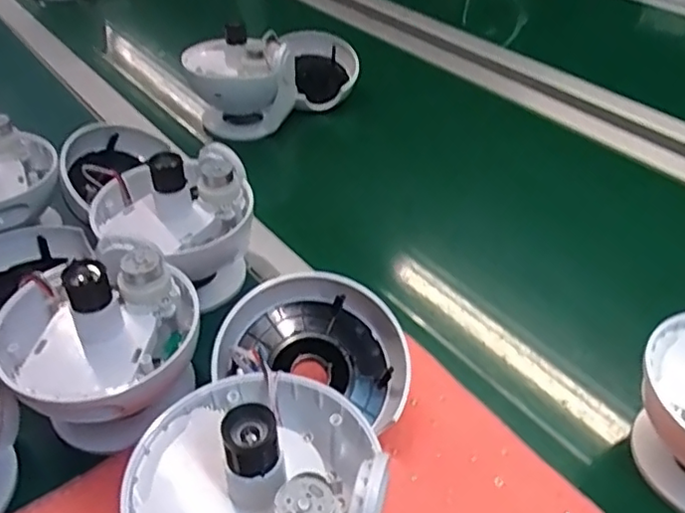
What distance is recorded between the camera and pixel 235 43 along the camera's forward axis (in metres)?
0.654

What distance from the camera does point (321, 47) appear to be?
775 millimetres

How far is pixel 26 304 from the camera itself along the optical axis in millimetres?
385

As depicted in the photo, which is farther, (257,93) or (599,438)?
(257,93)

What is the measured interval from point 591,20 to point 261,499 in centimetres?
118.5

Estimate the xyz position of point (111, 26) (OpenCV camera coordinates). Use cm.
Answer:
(-42.3, -42.2, 113.3)

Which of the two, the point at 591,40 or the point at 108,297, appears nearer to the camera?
the point at 108,297

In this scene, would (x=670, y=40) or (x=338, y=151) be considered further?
(x=670, y=40)

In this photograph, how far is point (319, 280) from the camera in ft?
1.305

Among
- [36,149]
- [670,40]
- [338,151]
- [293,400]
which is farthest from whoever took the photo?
[670,40]

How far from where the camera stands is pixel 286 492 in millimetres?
255

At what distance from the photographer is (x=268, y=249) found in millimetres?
622

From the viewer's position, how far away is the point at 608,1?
115.9cm

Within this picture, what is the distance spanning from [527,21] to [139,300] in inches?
43.16

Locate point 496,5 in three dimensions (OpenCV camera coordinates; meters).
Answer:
(0.299, -0.487, 1.192)

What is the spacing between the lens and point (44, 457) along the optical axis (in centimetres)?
43.4

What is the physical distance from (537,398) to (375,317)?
134mm

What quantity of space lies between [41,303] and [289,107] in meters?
0.402

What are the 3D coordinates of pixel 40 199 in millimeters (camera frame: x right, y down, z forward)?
(-245, -46, 501)

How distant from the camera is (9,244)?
1.597 ft

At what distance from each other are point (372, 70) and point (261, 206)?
0.214 metres

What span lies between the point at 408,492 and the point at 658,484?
0.167 m

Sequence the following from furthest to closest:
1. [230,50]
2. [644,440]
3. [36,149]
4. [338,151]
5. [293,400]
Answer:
[338,151] → [230,50] → [36,149] → [644,440] → [293,400]
